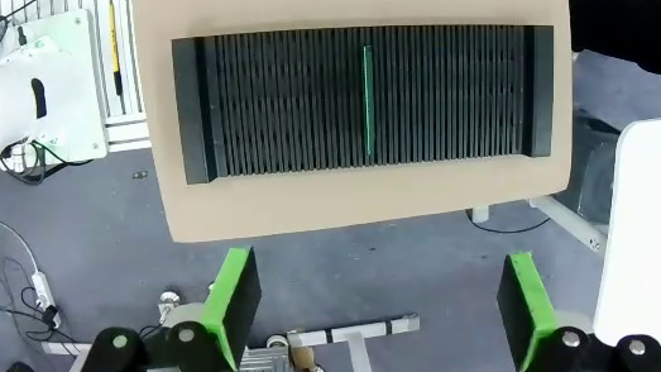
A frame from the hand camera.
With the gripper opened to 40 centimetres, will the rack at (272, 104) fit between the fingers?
yes
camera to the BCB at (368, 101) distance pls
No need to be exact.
56 centimetres
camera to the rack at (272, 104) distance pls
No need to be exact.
55 centimetres
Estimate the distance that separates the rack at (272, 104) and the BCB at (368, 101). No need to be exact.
12 centimetres
